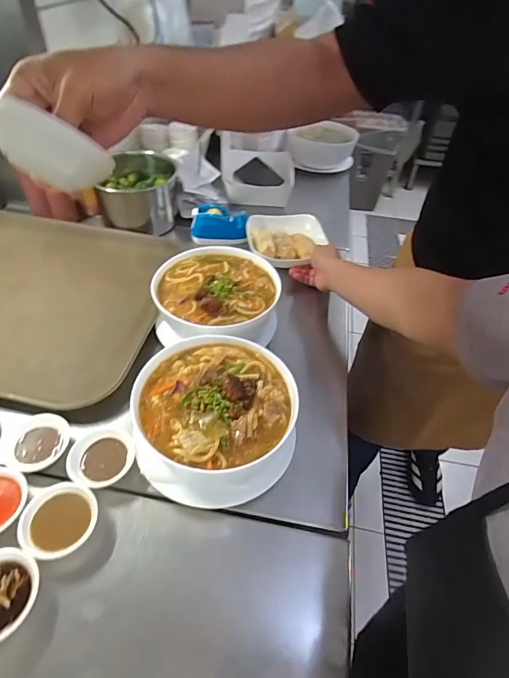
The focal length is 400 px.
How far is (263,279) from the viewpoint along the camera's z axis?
606 millimetres

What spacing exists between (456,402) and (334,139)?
712 millimetres

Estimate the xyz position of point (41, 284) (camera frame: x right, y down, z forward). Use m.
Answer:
(-0.374, -0.096, 0.687)

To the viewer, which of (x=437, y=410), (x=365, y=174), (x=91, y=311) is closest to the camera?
(x=91, y=311)

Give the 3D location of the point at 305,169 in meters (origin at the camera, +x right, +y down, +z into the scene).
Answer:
(0.140, -0.464, 1.078)

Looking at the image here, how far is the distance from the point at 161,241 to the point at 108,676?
0.64 metres

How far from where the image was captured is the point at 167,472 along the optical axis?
0.44m

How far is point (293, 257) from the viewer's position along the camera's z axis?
0.74 metres

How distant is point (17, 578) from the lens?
368mm

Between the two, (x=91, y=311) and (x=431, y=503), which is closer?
(x=91, y=311)

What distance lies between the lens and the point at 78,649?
0.35 meters

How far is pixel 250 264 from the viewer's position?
633mm

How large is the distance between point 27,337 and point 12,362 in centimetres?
5.4

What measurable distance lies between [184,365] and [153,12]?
1.02 metres

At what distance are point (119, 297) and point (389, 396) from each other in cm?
58.1

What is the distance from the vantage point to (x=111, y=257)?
2.503 feet

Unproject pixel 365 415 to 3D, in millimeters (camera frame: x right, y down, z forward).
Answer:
(249, 172, 893)

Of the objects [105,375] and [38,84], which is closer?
[38,84]

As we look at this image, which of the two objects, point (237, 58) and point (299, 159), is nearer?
point (237, 58)

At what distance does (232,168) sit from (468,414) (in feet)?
2.67

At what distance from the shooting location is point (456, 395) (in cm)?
81.9

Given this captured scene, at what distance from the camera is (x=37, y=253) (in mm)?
747

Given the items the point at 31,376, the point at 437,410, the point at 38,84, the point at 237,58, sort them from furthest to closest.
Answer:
1. the point at 437,410
2. the point at 31,376
3. the point at 237,58
4. the point at 38,84
